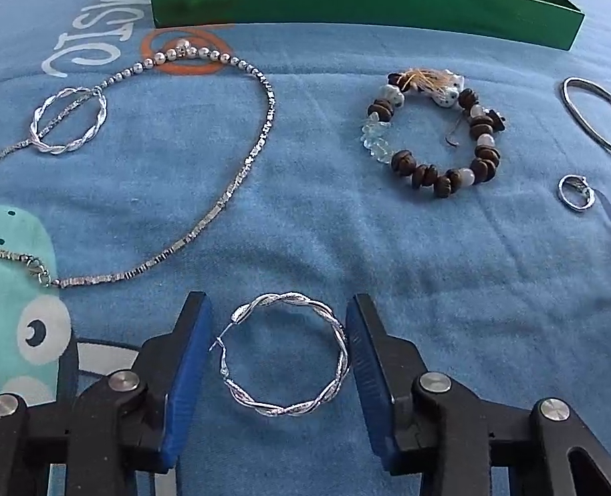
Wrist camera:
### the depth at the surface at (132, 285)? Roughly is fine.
About 5 inches

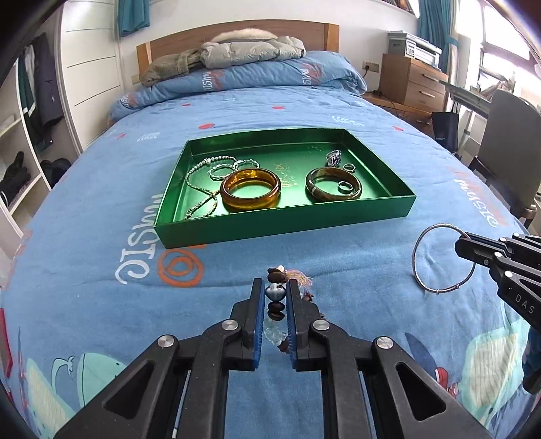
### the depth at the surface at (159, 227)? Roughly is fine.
About 7 inches

